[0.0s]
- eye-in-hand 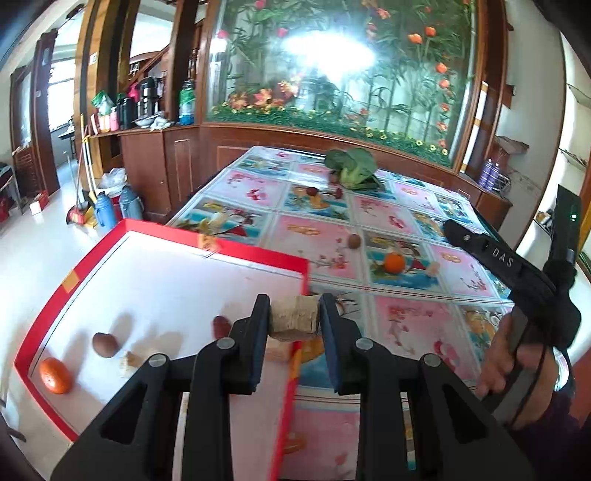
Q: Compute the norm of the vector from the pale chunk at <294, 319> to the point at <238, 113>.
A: 1.47 meters
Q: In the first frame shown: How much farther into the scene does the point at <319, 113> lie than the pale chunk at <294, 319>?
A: 1.15 meters
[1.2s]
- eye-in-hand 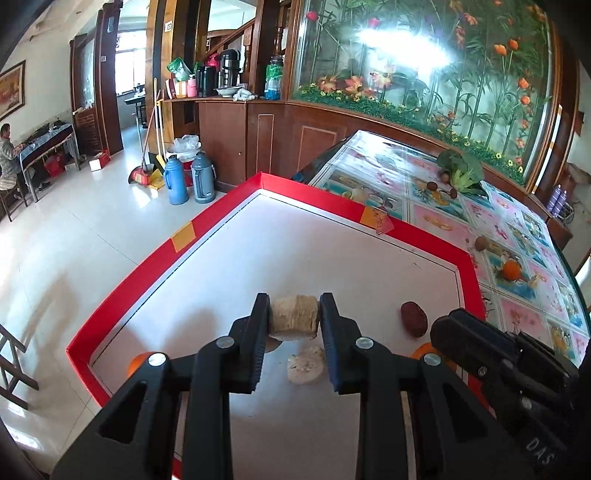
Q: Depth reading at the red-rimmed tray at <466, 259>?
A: 0.20 meters
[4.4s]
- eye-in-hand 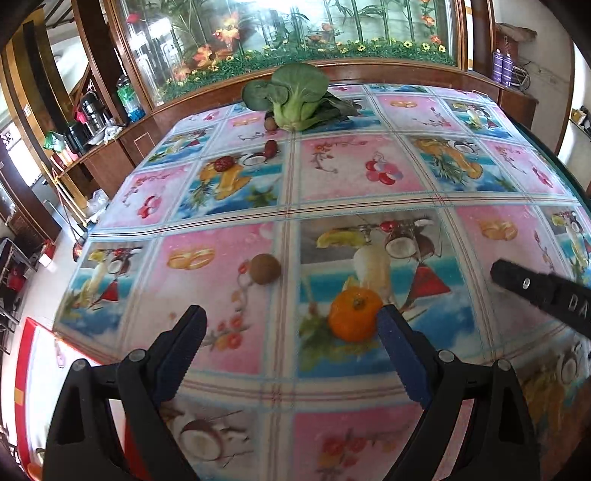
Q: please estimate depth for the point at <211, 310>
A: 0.16 meters
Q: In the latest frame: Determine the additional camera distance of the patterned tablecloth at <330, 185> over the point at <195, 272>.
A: 0.04 meters
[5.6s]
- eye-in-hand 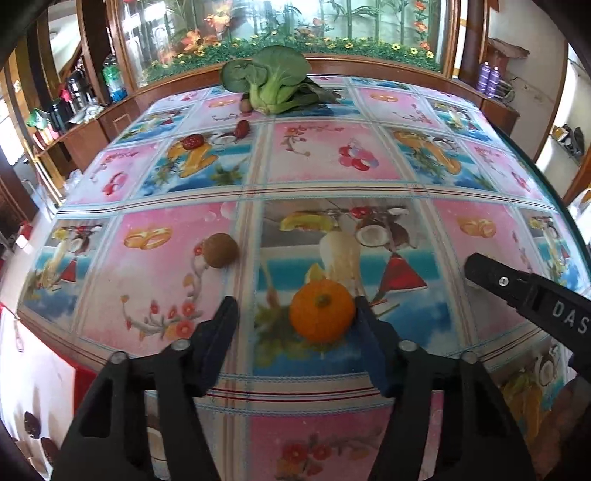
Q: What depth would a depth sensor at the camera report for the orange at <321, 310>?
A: 0.10 meters
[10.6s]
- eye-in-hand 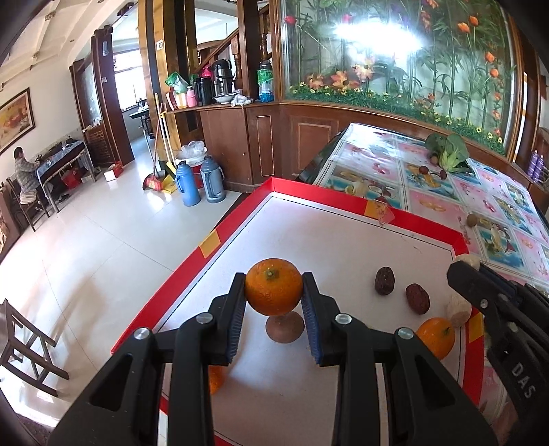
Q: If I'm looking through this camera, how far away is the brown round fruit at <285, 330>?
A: 0.13 meters
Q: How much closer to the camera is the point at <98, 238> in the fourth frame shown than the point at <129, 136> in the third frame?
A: 0.82 meters
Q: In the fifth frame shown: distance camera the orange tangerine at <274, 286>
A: 0.10 meters
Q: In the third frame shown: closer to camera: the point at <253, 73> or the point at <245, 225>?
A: the point at <245, 225>
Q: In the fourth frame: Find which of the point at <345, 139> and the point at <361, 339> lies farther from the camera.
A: the point at <345, 139>
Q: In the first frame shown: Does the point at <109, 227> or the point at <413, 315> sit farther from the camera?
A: the point at <109, 227>
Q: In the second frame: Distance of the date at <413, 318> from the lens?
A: 0.15 meters
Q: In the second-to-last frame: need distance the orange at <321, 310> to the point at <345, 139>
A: 0.21 meters
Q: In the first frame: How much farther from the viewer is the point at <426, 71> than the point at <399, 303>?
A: 0.69 meters
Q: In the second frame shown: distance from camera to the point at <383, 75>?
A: 0.98 meters
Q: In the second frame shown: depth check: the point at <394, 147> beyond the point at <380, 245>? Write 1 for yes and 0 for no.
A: 1
